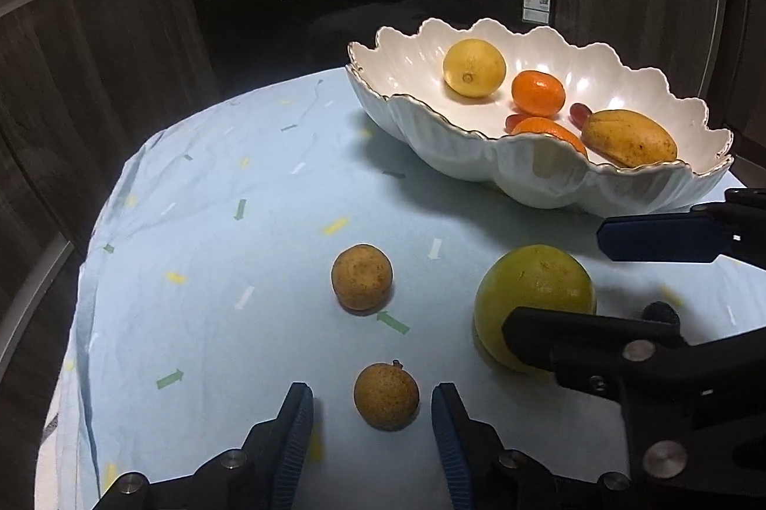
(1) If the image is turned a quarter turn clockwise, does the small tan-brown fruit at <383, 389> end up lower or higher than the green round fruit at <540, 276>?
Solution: Higher.
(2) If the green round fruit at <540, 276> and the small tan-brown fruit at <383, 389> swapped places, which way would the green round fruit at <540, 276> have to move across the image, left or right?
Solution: Left.
